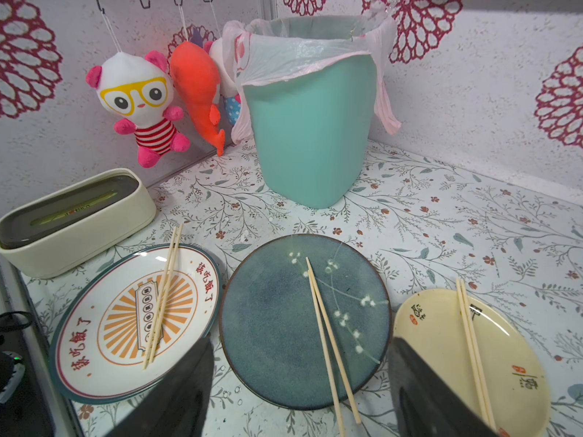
[request] Distance between end-effector fingertips and the blue plate seen at [327, 337]?
[reply] 22.6 cm.
[request] What lateral and vertical jog brings the TCP onto the line toward the pink-white liner?
[reply] 1.0 cm left; 11.8 cm up.
[request] Find: distance between gripper tips and the white-orange plate seen at [187, 299].
[reply] 30.4 cm.
[request] Along the approach direction, how far is the cream plate seen at [435, 341] past the fingertips?
[reply] 14.0 cm.
